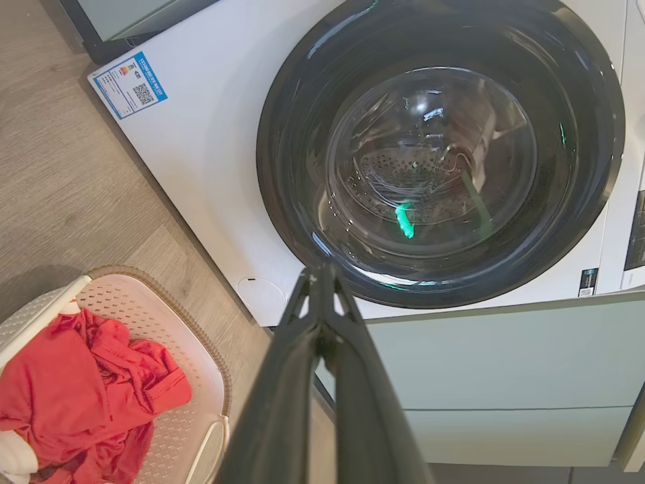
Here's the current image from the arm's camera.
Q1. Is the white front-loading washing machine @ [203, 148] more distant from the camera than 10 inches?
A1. Yes

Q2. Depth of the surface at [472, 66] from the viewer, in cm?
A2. 37.8 centimetres

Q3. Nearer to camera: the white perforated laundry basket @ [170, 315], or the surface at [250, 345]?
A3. The white perforated laundry basket @ [170, 315]

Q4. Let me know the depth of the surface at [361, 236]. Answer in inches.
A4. 22.1 inches

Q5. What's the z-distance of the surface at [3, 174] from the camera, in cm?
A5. 41.7 centimetres

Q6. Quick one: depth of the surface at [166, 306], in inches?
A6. 17.5 inches

